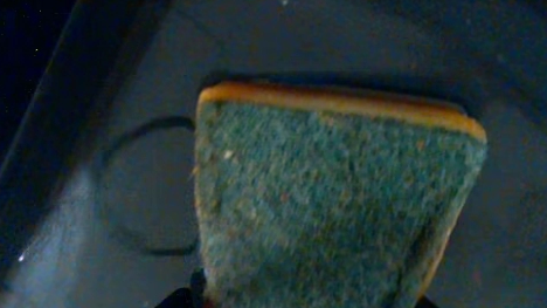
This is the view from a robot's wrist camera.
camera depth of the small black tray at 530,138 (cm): 9.1
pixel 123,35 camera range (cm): 9.9
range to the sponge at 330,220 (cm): 7.9
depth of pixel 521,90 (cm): 8.9
